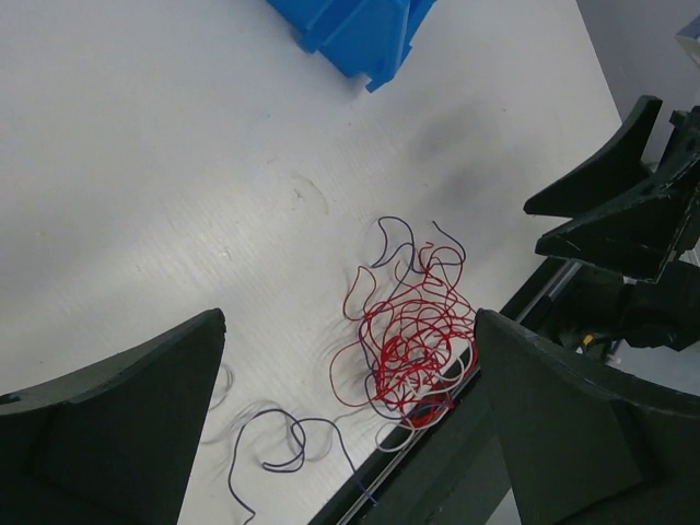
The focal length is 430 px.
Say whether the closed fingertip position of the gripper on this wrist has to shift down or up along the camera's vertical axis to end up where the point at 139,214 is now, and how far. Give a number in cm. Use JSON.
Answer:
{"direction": "up", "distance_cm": 5.6}

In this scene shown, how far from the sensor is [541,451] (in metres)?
0.096

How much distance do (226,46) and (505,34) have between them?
0.340m

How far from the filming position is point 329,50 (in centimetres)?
36.9

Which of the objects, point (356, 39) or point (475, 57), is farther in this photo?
point (475, 57)

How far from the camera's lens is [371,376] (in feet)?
1.306

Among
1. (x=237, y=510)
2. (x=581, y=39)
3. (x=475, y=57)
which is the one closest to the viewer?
(x=237, y=510)

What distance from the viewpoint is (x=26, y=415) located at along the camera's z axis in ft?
0.199

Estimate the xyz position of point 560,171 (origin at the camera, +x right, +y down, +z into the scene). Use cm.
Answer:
(26.6, -12.5, 54.5)

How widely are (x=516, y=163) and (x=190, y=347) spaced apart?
47.7cm

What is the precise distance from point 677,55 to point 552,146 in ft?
0.760

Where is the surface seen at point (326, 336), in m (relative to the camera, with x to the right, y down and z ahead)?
(-0.023, 0.059, 0.376)

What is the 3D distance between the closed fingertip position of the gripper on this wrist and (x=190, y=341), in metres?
0.053

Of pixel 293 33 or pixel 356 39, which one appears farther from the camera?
pixel 293 33

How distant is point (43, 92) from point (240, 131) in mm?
129

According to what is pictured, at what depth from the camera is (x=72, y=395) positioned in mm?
76

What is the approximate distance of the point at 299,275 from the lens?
1.194 feet

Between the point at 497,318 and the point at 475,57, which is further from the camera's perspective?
the point at 475,57

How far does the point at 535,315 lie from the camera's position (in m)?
0.510

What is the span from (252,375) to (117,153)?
19.1 centimetres

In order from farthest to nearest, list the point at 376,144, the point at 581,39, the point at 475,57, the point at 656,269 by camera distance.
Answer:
1. the point at 581,39
2. the point at 475,57
3. the point at 376,144
4. the point at 656,269

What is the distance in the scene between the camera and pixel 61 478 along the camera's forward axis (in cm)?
6.7

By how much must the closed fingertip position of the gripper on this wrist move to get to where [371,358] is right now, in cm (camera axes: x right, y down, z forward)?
(1.9, 6.5, 24.9)

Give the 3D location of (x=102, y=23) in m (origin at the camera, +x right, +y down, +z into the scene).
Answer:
(-0.173, -0.170, 0.294)

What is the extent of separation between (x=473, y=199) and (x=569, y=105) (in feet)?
0.738

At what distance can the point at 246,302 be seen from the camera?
0.341 metres

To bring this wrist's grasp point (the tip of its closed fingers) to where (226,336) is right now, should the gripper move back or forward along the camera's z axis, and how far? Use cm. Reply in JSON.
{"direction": "forward", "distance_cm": 18.4}
